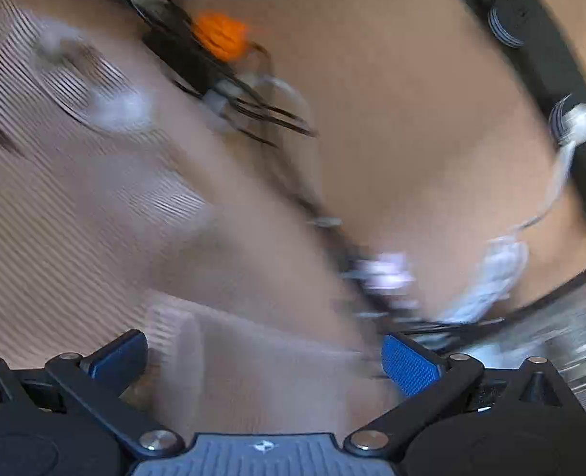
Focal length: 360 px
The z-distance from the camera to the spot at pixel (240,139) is 37.0 cm.
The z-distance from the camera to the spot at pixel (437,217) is 38.8 cm.
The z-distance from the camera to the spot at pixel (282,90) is 36.6 cm.
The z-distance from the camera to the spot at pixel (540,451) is 4.5 cm.
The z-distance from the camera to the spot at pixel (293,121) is 35.8 cm.
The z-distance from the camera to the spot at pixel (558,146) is 30.0 cm.
